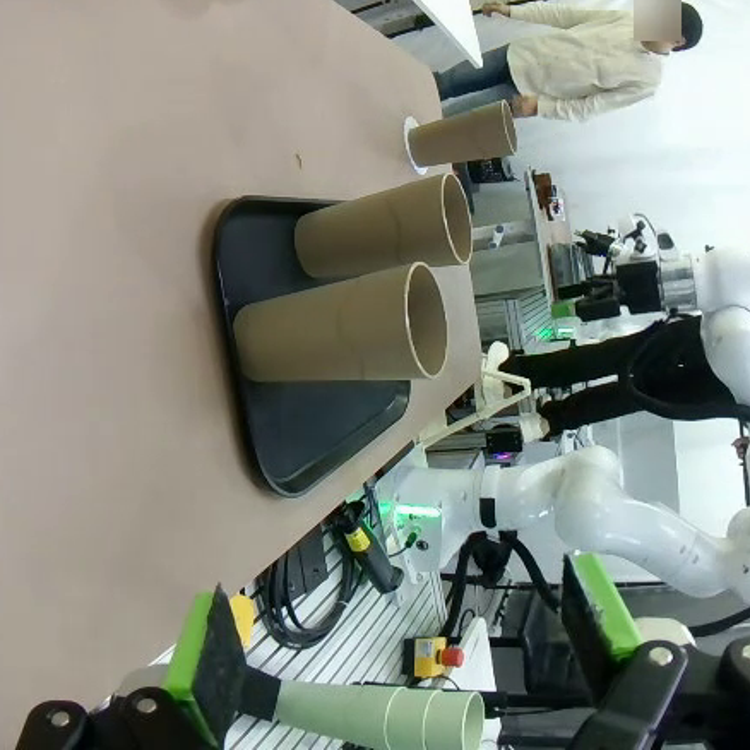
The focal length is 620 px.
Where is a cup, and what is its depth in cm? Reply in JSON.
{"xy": [420, 220], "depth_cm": 51.3}
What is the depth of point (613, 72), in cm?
209.0
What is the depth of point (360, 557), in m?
0.877
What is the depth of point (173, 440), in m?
0.402
